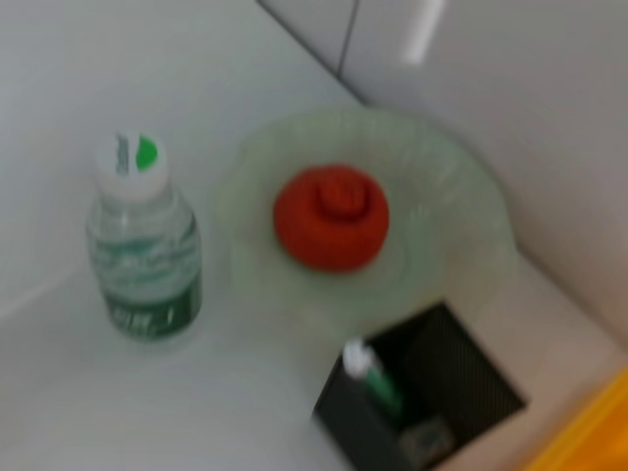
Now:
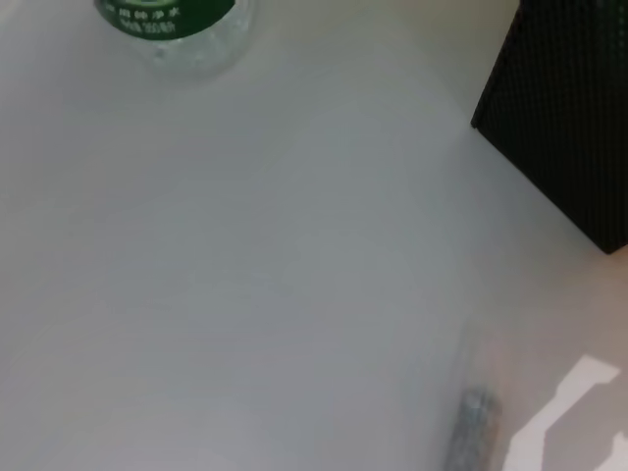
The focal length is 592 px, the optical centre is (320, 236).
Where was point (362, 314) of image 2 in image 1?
out of view
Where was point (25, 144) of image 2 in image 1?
[39, 375]
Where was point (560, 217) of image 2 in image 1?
out of view
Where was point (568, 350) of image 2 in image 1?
out of view
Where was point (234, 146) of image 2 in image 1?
[169, 403]
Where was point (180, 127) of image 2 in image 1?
[139, 383]
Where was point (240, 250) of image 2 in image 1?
out of view
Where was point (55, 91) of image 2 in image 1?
[68, 344]
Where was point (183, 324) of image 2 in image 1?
out of view
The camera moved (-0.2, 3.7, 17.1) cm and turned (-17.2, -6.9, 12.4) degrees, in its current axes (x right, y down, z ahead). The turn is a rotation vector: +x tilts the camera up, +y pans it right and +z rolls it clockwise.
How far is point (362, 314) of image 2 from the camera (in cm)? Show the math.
Same point in image 1: out of view, so can't triangulate
Estimated depth ≈ 21.1 cm
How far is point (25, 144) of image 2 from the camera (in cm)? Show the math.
Same point in image 1: (39, 375)
Lens distortion: small
Corrected for the turn = (39, 375) rotated by (17.2, 6.9, -12.4) degrees = (145, 239)
Parallax in x = 145 - 25 = 120 px
Pixels from centre = 145 - 320 = -175 px
Depth = (focal length * move right - pixels from centre * move ahead) / parallax = (592 * (-0.2) - (-175) * 17.1) / 120 = (-118.4 - (-2992.5)) / 120 = 2874.1 / 120 = 24.0 cm
